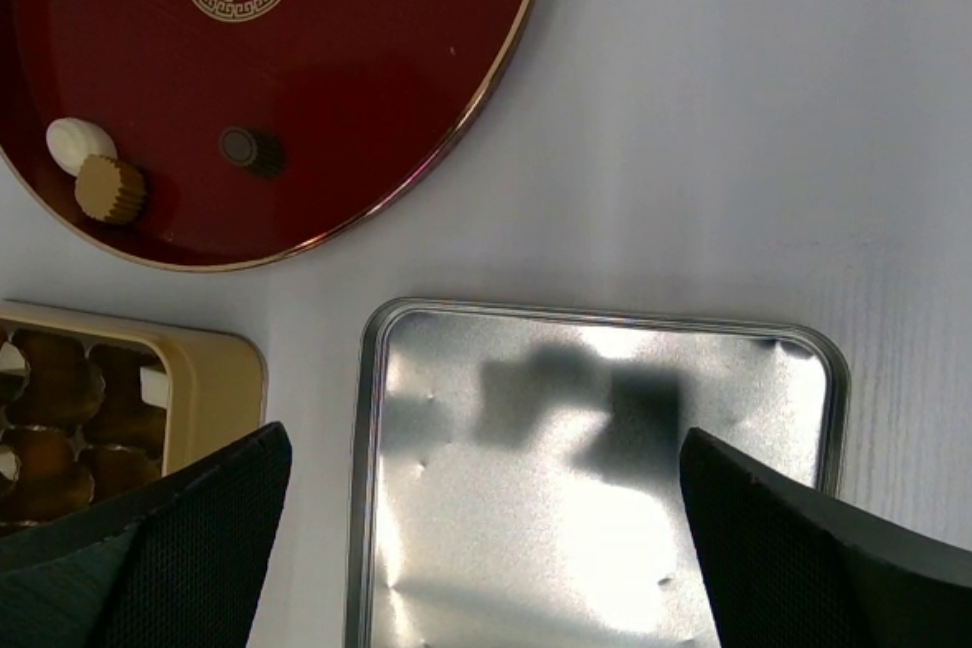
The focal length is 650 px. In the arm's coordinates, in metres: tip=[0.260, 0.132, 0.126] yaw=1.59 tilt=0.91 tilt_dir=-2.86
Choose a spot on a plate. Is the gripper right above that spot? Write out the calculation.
Plate: at (365, 70)
Going straight down, the gripper lands at: (575, 411)
Offset right in the picture: about -0.089 m
Offset up in the picture: about 0.143 m
Picture right, in the arm's axes = (cos(yaw), sin(yaw)) = (cos(1.59), sin(1.59)) = (-0.019, 1.000)
Picture up, in the arm's axes = (-sin(yaw), cos(yaw)) = (-1.000, -0.019)
Move = offset right * picture right + offset up * picture up = -0.089 * (-0.019, 1.000) + 0.143 * (-1.000, -0.019) = (-0.141, -0.092) m
Target = tip + move = (0.260, 0.132) + (-0.141, -0.092) = (0.119, 0.040) m
Distance to move = sqrt((-0.141)^2 + (-0.092)^2) = 0.168 m
Lined up (within 0.02 m)? 0.168 >= 0.02, so no
